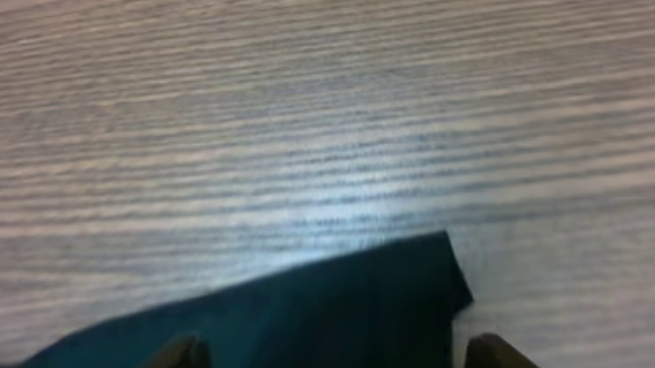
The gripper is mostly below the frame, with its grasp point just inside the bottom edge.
<question>Approach-axis distance from fingertips to the dark fabric at (328, 334), please.</question>
<answer>55 millimeters</answer>
